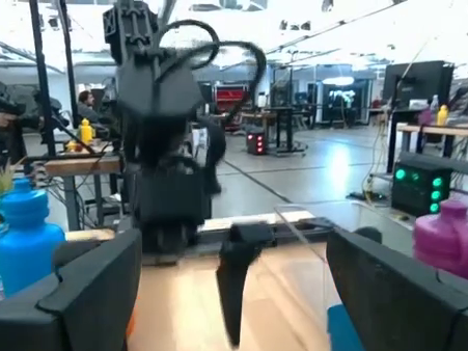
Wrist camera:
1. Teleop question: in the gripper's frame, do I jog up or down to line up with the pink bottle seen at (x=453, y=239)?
down
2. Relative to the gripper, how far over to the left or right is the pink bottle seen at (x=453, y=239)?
right: 150 millimeters
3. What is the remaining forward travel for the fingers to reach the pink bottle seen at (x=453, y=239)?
95 millimeters
